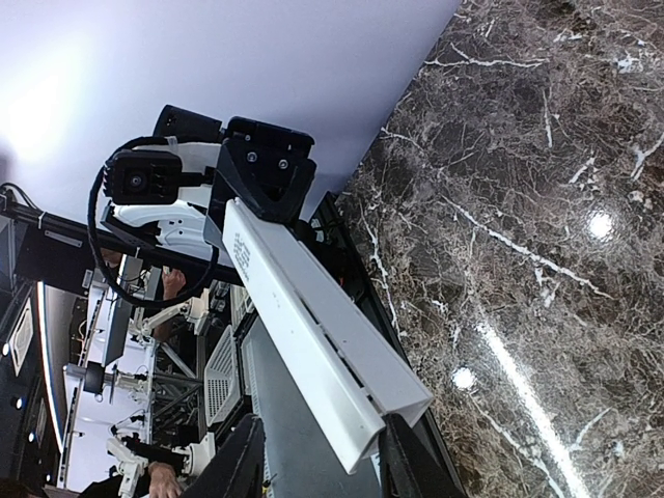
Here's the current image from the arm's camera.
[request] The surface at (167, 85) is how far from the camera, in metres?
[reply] 0.569 m
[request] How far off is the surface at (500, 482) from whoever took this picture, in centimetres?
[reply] 27.5 cm
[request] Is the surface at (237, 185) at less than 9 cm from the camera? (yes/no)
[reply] No
